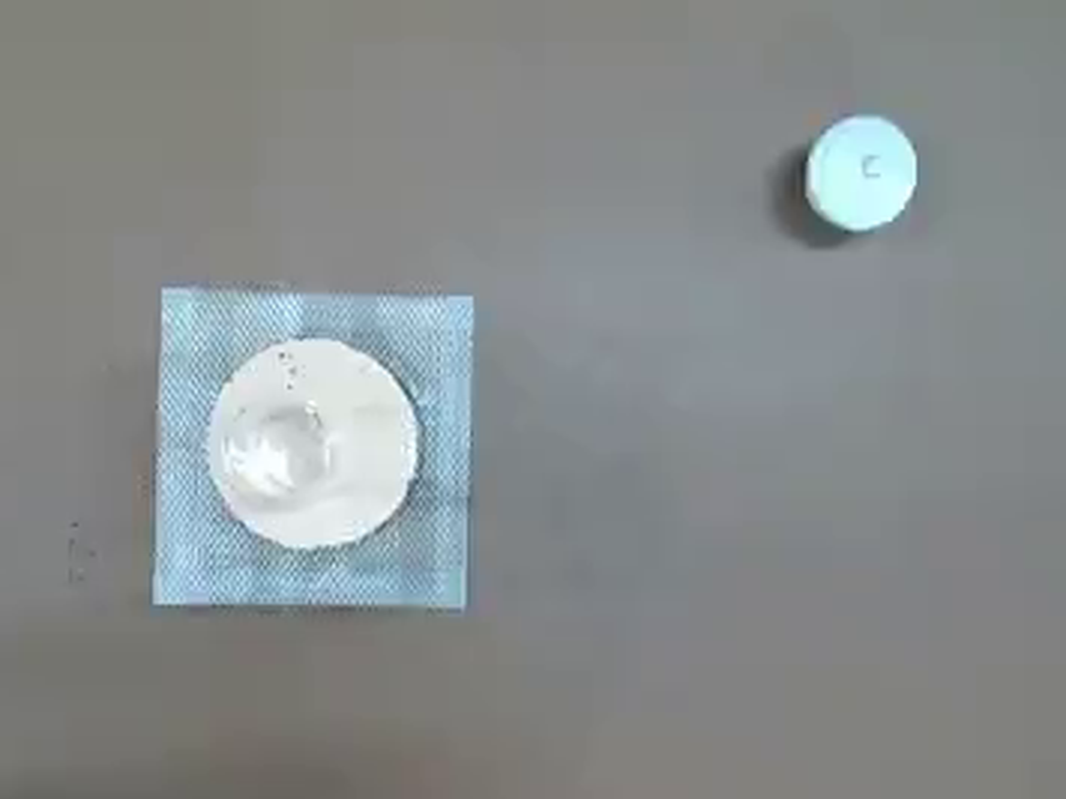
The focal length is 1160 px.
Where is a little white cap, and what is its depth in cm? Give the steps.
Position in the image: (857, 163)
Edges: (860, 118), (860, 231)
Size in pixels = 231 − 118 = 113 px
Actual size ≈ 5.2 cm
Distance = focal length × actual size ÷ size in pixels = 1160 × 5.2 ÷ 113 = 53.4 cm
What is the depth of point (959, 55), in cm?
56.7
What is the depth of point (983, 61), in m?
0.568
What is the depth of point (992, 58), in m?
0.567
